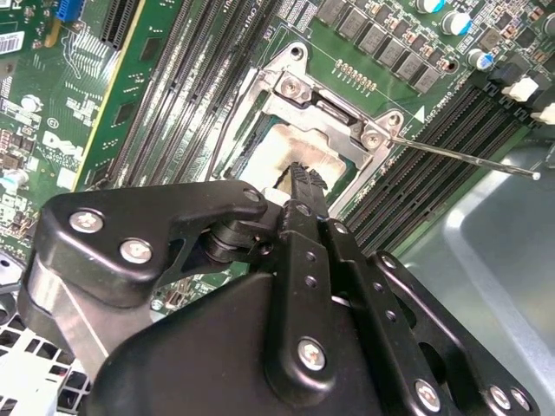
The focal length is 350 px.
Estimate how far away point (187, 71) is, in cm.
15.0
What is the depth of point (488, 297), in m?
0.153
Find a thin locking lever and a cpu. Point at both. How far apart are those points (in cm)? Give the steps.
Thin locking lever: at (468, 159), depth ≈ 17.0 cm
Cpu: at (279, 149), depth ≈ 16.4 cm
Difference in the image plane ≈ 9.4 cm
Depth difference = 17.0 - 16.4 = 0.6 cm
Distance = √(difference in the image plane² + depth difference²) = √(9.4² + 0.6²) = 9.4 cm
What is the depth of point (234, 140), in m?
0.166
